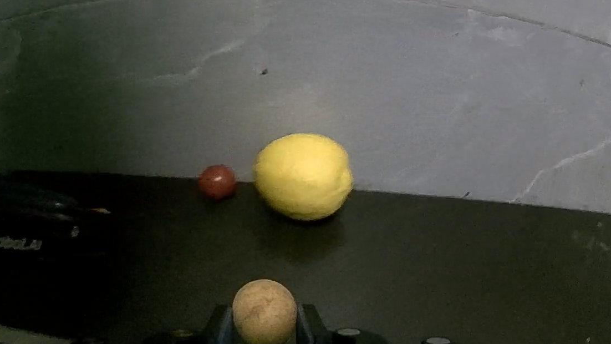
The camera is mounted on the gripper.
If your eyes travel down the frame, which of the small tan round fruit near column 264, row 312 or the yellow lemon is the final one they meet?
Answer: the small tan round fruit
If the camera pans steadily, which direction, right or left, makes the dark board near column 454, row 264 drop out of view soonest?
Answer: left
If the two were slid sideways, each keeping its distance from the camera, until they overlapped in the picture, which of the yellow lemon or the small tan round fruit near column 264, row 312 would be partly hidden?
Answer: the yellow lemon
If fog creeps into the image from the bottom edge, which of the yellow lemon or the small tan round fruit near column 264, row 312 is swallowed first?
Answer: the small tan round fruit
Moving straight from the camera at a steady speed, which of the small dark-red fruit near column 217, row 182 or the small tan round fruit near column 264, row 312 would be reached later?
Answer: the small dark-red fruit
